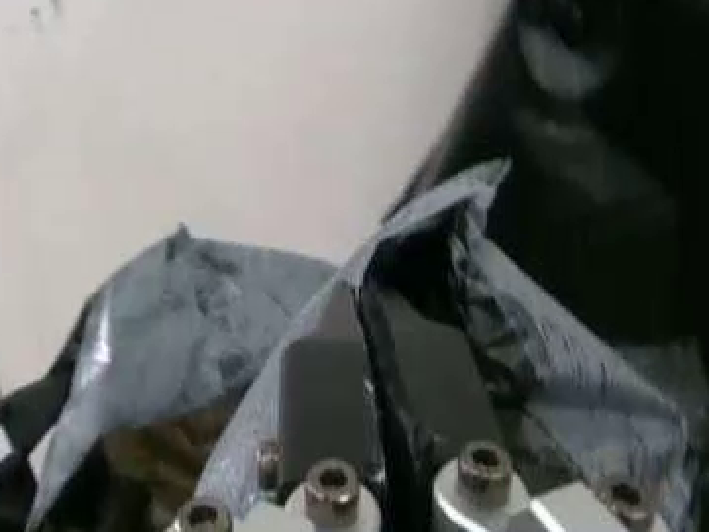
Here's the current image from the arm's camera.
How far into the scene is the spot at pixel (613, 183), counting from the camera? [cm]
Around 39.4 cm.
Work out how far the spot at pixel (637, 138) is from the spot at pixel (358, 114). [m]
Around 0.192 m.
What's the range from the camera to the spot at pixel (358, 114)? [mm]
Around 487 mm.
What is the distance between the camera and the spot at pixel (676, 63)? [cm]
Around 36.3 cm.
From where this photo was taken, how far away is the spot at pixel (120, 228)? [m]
Around 0.625 m.
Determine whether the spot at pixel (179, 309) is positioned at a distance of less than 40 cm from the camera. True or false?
True.
